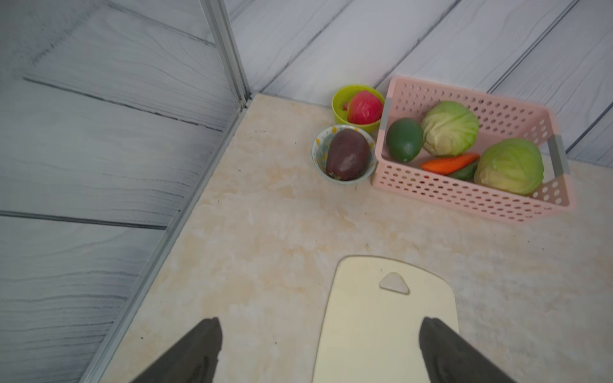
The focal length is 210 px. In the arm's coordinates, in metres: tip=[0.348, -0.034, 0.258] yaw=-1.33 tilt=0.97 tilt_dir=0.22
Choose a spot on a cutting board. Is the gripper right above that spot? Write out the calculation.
Cutting board: at (384, 294)
Where the gripper would land: (304, 321)
Error right in the picture: about 0.119 m
Error up in the picture: about 0.033 m
Picture right, in the arm's axes = (cos(yaw), sin(yaw)) = (cos(-1.33), sin(-1.33)) = (0.238, -0.971)
Picture up, in the arm's axes = (-sin(yaw), cos(yaw)) = (0.971, 0.238)
Move = error right * picture right + error up * picture up = 0.119 * (0.238, -0.971) + 0.033 * (0.971, 0.238) = (0.060, -0.108) m
Target = tip + move = (0.348, -0.034) + (0.060, -0.108) = (0.408, -0.142) m
Length of the move = sqrt(0.060^2 + (-0.108)^2) = 0.124 m
Lined up (within 0.02 m)? 0.124 >= 0.02, so no
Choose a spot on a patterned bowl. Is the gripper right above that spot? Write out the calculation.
Patterned bowl: at (320, 148)
Where the gripper would land: (304, 321)
Error right in the picture: about 0.026 m
Error up in the picture: about 0.264 m
Picture right, in the arm's axes = (cos(yaw), sin(yaw)) = (cos(-1.33), sin(-1.33)) = (0.238, -0.971)
Picture up, in the arm's axes = (-sin(yaw), cos(yaw)) = (0.971, 0.238)
Move = error right * picture right + error up * picture up = 0.026 * (0.238, -0.971) + 0.264 * (0.971, 0.238) = (0.263, 0.038) m
Target = tip + move = (0.348, -0.034) + (0.263, 0.038) = (0.611, 0.004) m
Length of the move = sqrt(0.263^2 + 0.038^2) = 0.266 m
Lined up (within 0.02 m)? 0.266 >= 0.02, so no
